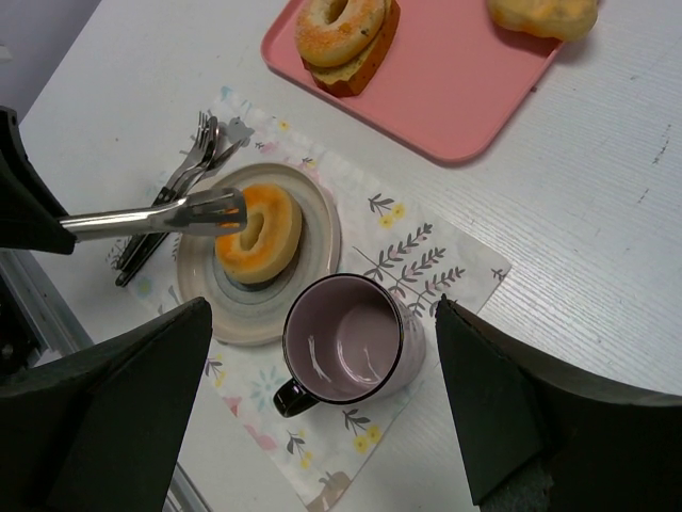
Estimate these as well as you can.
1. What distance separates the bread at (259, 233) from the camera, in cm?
I'd estimate 39.4 cm.
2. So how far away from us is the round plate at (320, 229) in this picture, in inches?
15.9 in, roughly.
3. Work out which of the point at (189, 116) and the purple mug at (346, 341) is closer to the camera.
The purple mug at (346, 341), by the look of it.
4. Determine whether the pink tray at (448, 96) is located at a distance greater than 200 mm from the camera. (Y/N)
Y
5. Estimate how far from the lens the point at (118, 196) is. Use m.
Roughly 0.549 m from the viewpoint.
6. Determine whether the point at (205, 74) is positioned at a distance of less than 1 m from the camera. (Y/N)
Y
